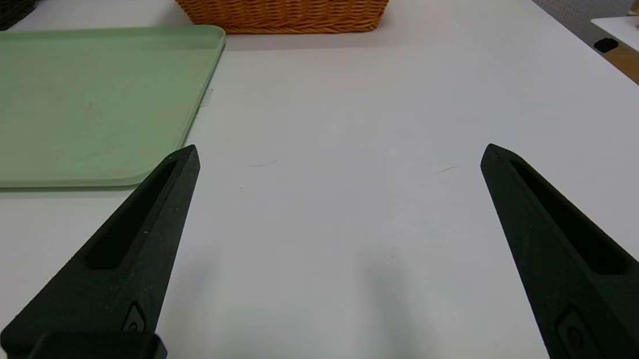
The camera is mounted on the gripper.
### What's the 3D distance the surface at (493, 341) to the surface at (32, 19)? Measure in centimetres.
Roughly 67.0 centimetres

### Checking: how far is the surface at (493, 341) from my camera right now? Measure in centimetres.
Roughly 17.5 centimetres

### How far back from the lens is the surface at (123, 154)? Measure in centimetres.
Roughly 28.1 centimetres

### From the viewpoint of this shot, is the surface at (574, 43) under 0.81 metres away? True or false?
True

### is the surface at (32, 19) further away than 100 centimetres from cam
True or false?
False

